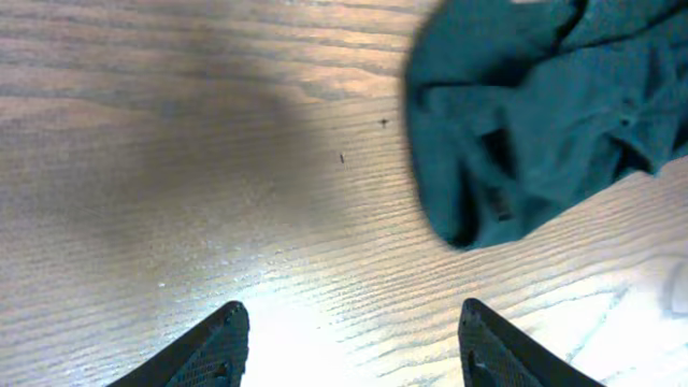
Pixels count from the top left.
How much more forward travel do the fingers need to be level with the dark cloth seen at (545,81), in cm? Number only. 20.9
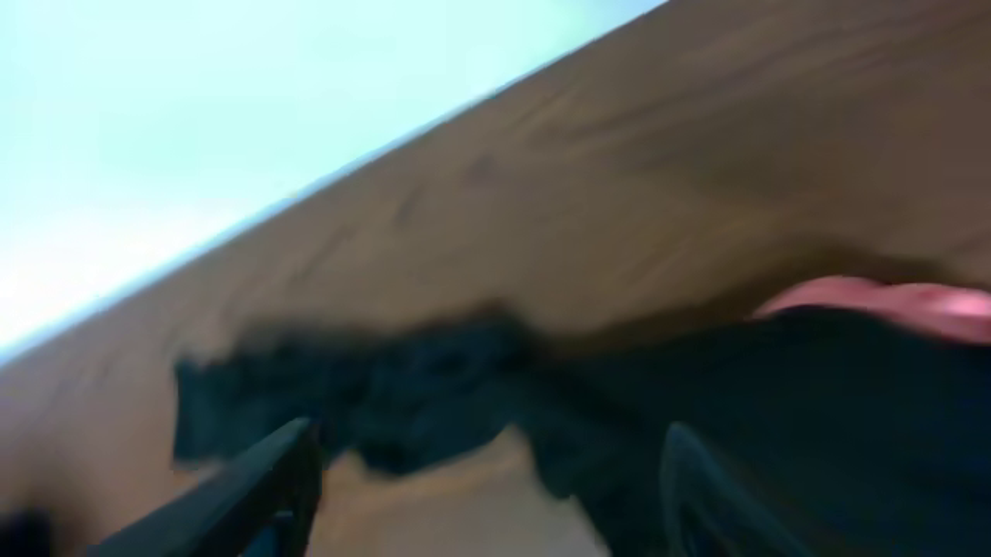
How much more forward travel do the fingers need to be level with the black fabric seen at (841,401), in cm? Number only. 16.9
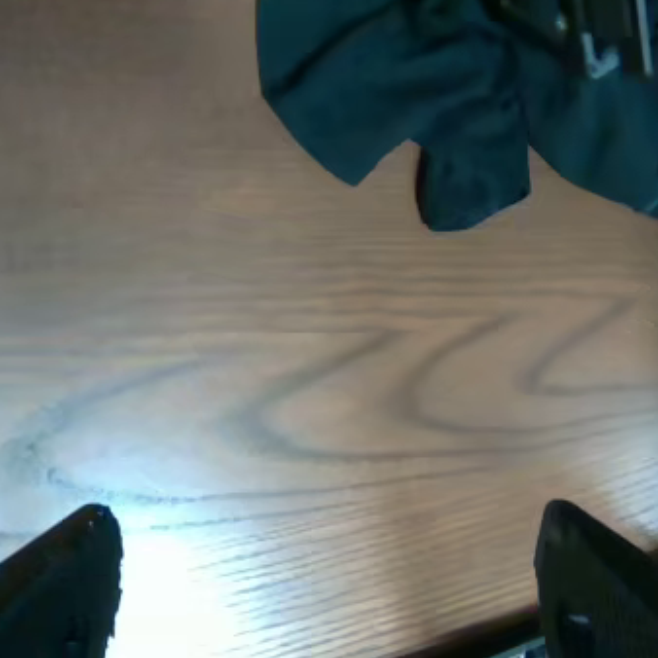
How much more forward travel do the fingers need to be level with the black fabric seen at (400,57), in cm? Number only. 29.8
